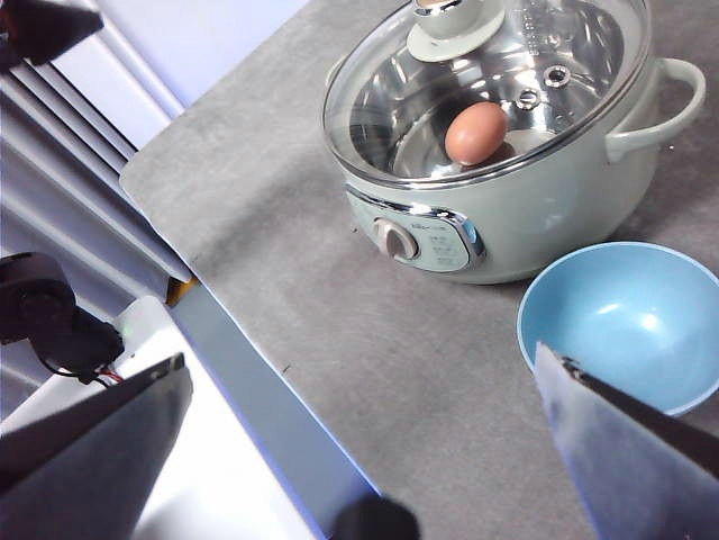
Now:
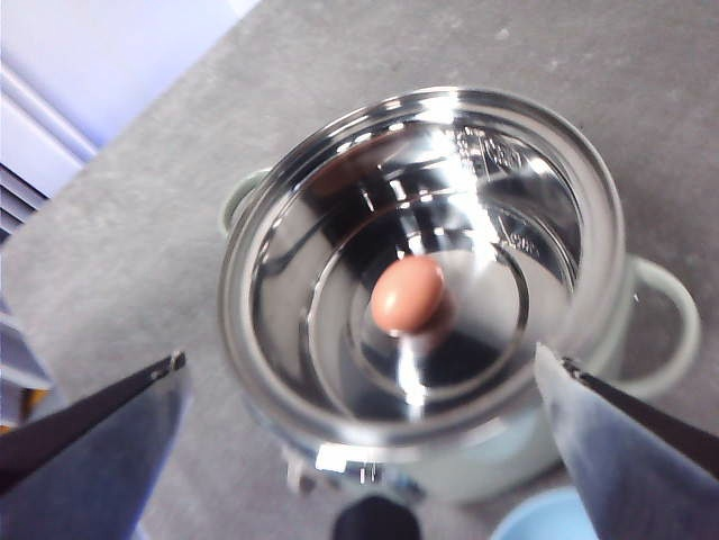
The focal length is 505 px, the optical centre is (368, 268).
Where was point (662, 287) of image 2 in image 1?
[677, 75]
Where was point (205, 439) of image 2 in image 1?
[301, 274]
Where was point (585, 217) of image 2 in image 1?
[621, 35]
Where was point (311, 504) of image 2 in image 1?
[388, 309]
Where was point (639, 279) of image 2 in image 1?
[663, 74]
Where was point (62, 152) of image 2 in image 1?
[161, 119]
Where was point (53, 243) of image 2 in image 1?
[172, 155]
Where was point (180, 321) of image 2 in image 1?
[280, 199]
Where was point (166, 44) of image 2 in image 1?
[256, 27]
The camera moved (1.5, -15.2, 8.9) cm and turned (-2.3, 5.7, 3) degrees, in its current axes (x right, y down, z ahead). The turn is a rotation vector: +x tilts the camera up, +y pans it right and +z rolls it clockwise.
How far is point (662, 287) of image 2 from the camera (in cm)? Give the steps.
Same point in image 1: (677, 75)
Lens distortion: small
Corrected for the turn = (677, 75) rotated by (2.3, -5.7, -3) degrees = (606, 48)
Parallax in y = 48 − 287 = -239 px
Pixels from centre = 48 − 268 = -220 px
Depth = (focal length × move down − pixels from centre × move ahead) ÷ parallax = (505 × (-15.2) − (-220) × 8.9) ÷ (-239) = (-7676 − (-1958)) ÷ (-239) = -5718 ÷ (-239) = 23.9 cm
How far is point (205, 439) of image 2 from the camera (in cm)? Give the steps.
Same point in image 1: (301, 274)
Lens distortion: small
Corrected for the turn = (301, 274) rotated by (2.3, -5.7, -3) degrees = (249, 259)
Parallax in y = 259 − 439 = -180 px
Pixels from centre = 259 − 268 = -9 px
Depth = (focal length × move down − pixels from centre × move ahead) ÷ parallax = (505 × (-15.2) − (-9) × 8.9) ÷ (-180) = (-7676 − (-80.1)) ÷ (-180) = -7595.9 ÷ (-180) = 42.2 cm
